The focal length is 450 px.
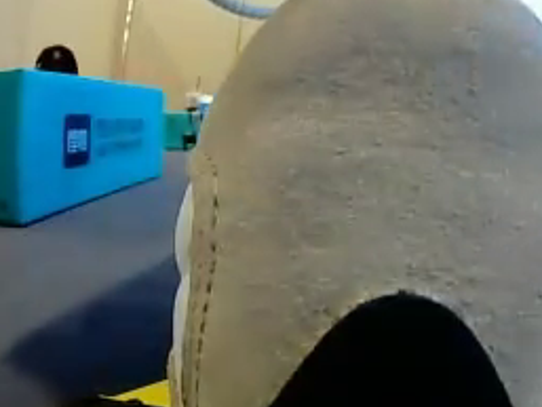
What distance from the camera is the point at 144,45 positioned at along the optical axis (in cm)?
262.0

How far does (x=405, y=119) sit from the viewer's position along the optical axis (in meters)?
0.05

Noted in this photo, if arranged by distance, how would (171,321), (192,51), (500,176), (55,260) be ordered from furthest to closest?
(192,51), (55,260), (171,321), (500,176)

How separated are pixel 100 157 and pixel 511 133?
52.3 centimetres

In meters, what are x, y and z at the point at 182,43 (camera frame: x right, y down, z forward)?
(-0.563, -0.939, 2.523)

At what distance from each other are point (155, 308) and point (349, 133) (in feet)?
0.68

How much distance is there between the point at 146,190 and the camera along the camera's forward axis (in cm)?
57.7

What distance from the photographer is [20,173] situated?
36.5cm

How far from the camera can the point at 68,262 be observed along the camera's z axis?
0.962ft

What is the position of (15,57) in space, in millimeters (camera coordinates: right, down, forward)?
(-1449, -765, 2075)

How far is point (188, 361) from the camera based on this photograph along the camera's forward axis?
0.184 ft

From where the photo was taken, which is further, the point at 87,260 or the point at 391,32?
the point at 87,260

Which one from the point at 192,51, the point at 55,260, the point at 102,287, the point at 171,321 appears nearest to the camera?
the point at 171,321

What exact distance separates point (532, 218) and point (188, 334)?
0.154ft

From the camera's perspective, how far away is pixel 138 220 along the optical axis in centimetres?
42.3

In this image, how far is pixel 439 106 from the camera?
5.1cm

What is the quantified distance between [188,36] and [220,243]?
8.804 feet

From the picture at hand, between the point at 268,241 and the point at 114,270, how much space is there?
0.26m

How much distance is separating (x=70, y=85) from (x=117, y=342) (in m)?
0.33

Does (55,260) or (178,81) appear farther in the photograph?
(178,81)

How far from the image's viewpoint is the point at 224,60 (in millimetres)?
2441

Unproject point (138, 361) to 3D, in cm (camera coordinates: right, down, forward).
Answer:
(-6.0, 6.7, 18.0)
